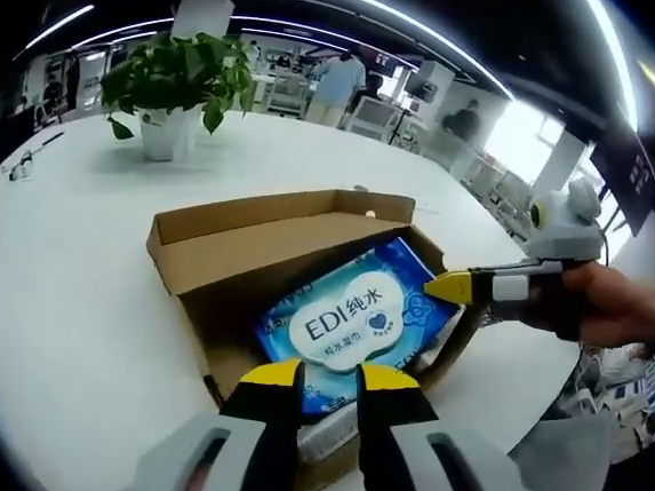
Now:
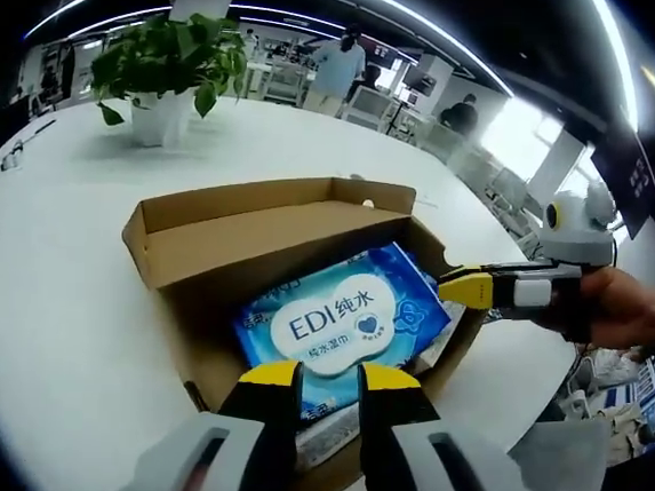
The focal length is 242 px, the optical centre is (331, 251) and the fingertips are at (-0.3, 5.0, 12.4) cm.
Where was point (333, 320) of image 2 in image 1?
[345, 319]
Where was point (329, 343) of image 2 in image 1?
[343, 341]
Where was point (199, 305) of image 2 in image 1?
[218, 309]
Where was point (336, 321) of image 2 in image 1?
[348, 319]
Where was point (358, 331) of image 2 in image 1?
[369, 327]
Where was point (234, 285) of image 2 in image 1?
[251, 291]
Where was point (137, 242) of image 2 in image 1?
[158, 253]
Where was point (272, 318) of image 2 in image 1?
[290, 322]
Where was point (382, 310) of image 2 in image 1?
[391, 306]
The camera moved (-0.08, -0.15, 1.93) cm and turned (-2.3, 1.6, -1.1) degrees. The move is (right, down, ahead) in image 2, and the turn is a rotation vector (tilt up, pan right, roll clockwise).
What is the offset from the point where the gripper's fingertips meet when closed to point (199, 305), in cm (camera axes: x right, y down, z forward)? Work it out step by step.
Same point in image 1: (218, 309)
Lens distortion: too large to triangulate
Depth: about 15.7 cm
Right of the camera: about -9.8 cm
Down from the camera: about 4.0 cm
From the fingertips = (right, down, depth) - fingertips = (-9.8, 4.0, 15.7) - (-0.3, 5.0, 12.4) = (-9.5, -1.0, 3.3) cm
If I closed now, would that point be between the fingertips? no
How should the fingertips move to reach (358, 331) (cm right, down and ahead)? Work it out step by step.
Same point in image 1: (369, 327)
Lens distortion: too large to triangulate
Depth: about 18.7 cm
Right of the camera: about 2.2 cm
Down from the camera: about 6.5 cm
From the fingertips = (right, down, depth) - fingertips = (2.2, 6.5, 18.7) - (-0.3, 5.0, 12.4) = (2.5, 1.5, 6.3) cm
If I closed now, would that point be between the fingertips? no
